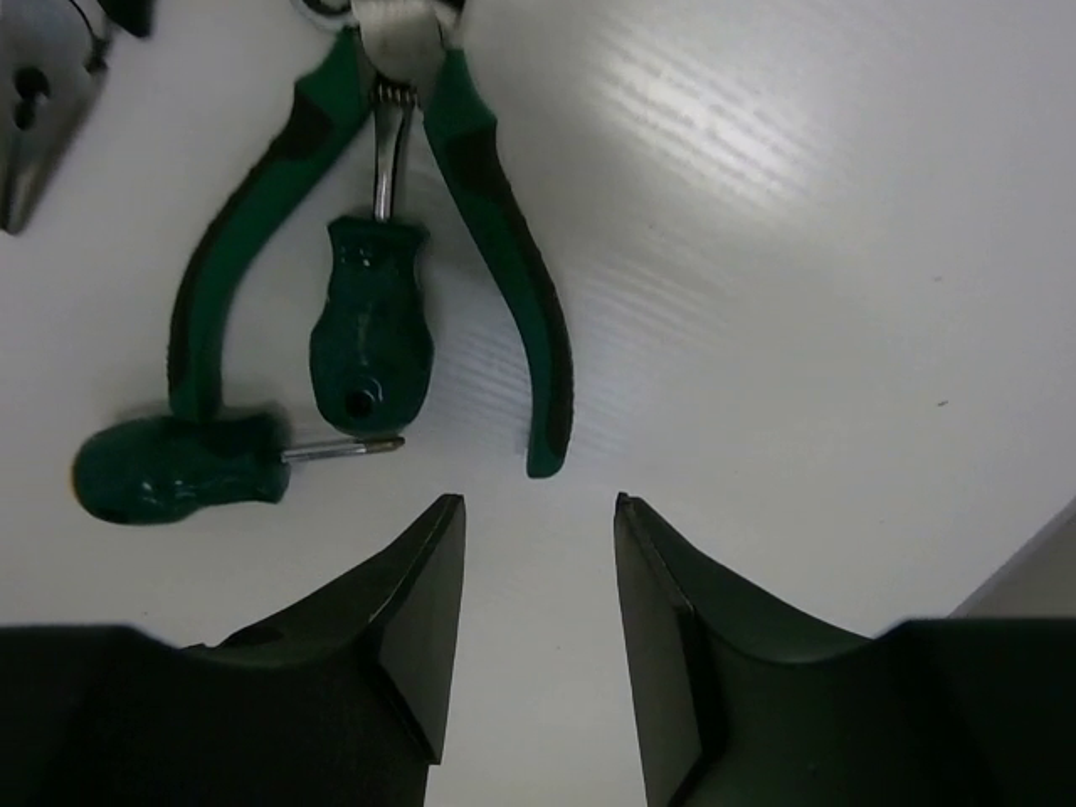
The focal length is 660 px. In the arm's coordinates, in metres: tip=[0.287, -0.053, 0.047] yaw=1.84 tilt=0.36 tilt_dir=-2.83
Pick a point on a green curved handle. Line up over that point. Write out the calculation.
Green curved handle: at (461, 125)
Spot straight below the gripper: (541, 401)
Error right in the picture ≈ -0.019 m
Error up in the picture ≈ 0.075 m
Picture right, in the arm's axes = (cos(yaw), sin(yaw)) = (cos(1.84), sin(1.84)) = (-0.266, 0.964)
Picture up, in the arm's axes = (-sin(yaw), cos(yaw)) = (-0.964, -0.266)
Move = error right × picture right + error up × picture up = -0.019 × (-0.266, 0.964) + 0.075 × (-0.964, -0.266) = (-0.067, -0.038) m
Goal = tip + move = (0.287, -0.053) + (-0.067, -0.038) = (0.220, -0.091) m
Length of the move = √((-0.067)² + (-0.038)²) = 0.077 m
Lined up to begin with (within 0.02 m)? 0.077 ≥ 0.02, so no
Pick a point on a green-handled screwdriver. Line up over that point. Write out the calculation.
Green-handled screwdriver: at (147, 471)
Spot straight below the gripper: (541, 401)
Error right in the picture ≈ -0.115 m
Error up in the picture ≈ -0.017 m
Picture right, in the arm's axes = (cos(yaw), sin(yaw)) = (cos(1.84), sin(1.84)) = (-0.266, 0.964)
Picture up, in the arm's axes = (-sin(yaw), cos(yaw)) = (-0.964, -0.266)
Move = error right × picture right + error up × picture up = -0.115 × (-0.266, 0.964) + (-0.017) × (-0.964, -0.266) = (0.047, -0.106) m
Goal = tip + move = (0.287, -0.053) + (0.047, -0.106) = (0.334, -0.159) m
Length of the move = √(0.047² + (-0.106)²) = 0.116 m
Lined up to begin with (within 0.02 m)? 0.116 ≥ 0.02, so no
